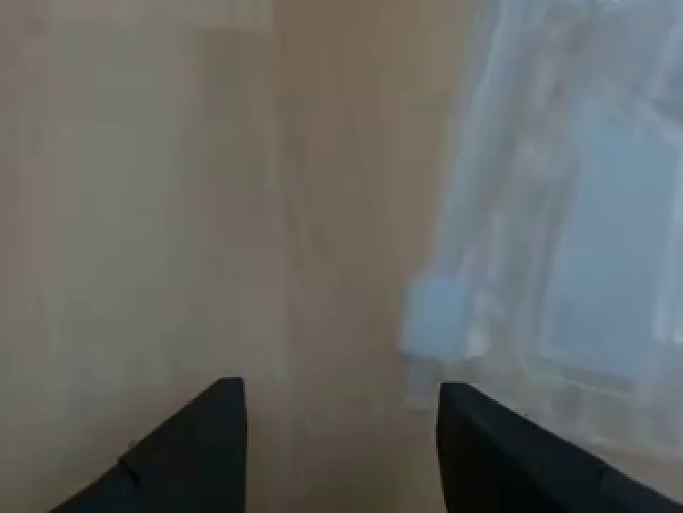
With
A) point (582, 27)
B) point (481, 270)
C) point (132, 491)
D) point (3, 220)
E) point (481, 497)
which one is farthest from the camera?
point (582, 27)

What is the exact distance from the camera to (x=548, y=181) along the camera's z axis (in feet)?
0.46

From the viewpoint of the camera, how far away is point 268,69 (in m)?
0.13

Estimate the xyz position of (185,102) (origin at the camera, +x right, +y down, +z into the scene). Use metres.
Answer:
(-0.030, -0.029, 0.125)

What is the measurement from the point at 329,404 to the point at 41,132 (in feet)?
0.23

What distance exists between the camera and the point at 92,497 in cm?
6.3

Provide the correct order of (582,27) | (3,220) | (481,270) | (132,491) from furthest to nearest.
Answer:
(582,27), (481,270), (3,220), (132,491)

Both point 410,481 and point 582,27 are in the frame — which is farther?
point 582,27

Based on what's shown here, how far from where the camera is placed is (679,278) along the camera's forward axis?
5.62 inches

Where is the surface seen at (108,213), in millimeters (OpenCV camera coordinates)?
(-42, -8, 115)

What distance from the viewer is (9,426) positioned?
101 millimetres

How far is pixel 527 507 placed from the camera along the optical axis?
74 millimetres

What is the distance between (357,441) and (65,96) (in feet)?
0.27

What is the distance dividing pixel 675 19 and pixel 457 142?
66 millimetres

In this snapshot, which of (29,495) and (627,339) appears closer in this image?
(29,495)

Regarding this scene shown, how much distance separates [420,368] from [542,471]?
0.05 meters

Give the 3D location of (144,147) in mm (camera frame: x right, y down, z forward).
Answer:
(-37, -20, 120)

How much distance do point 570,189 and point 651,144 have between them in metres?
0.02

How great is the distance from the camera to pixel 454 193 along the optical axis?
0.438 ft

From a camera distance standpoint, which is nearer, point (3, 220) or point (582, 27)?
point (3, 220)

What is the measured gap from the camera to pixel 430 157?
5.29 inches

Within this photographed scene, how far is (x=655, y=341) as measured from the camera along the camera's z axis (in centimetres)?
13.7
